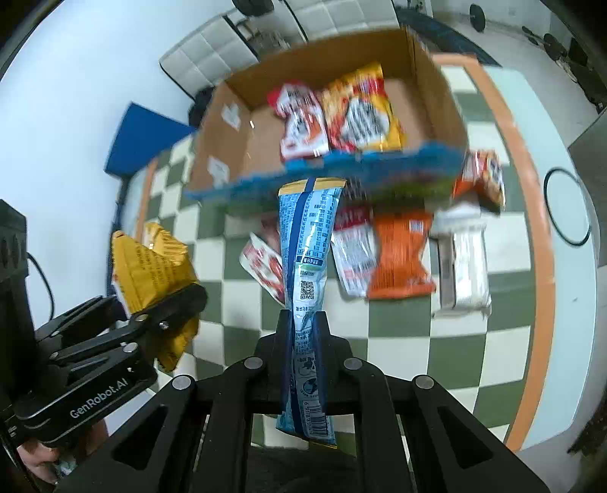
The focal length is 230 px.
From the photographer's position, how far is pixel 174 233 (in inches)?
18.53

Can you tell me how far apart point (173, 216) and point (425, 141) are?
0.524 metres

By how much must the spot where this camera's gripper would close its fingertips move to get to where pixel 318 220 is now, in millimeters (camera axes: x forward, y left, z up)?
(12, -9, 59)

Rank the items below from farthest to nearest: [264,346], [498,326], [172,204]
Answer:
[172,204]
[498,326]
[264,346]

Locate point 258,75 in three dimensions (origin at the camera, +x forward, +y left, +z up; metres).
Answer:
(0.318, 0.077, 0.322)

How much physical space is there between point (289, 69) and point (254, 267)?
0.345m

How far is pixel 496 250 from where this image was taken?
0.229 meters

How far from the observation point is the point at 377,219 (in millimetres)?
291

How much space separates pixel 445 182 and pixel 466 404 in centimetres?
29.2

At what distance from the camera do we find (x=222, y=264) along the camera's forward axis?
397 millimetres

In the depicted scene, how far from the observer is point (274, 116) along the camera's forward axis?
38.8 cm

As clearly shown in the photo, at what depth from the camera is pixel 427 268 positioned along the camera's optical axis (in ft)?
0.875

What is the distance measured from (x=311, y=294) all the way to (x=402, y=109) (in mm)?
333

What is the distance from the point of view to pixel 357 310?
0.298 m

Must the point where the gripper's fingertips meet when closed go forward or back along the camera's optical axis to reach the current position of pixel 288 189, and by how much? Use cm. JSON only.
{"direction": "forward", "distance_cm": 2.8}

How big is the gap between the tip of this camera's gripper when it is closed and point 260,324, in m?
0.244

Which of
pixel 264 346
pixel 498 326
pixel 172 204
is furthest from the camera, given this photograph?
pixel 172 204

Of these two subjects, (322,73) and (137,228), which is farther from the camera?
(137,228)

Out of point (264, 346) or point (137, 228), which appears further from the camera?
point (137, 228)

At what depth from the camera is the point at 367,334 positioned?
28.8 cm

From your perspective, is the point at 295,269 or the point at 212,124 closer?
the point at 295,269

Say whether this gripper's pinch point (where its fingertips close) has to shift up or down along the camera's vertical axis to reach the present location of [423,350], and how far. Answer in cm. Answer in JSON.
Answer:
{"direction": "down", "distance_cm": 8.3}

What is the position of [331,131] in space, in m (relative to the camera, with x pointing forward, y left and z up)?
(0.298, -0.041, 0.180)

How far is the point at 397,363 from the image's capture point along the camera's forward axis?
26.6 centimetres

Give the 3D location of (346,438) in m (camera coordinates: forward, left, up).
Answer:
(0.271, -0.066, -0.274)

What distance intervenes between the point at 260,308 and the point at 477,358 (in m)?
0.327

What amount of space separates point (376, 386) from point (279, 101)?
439 mm
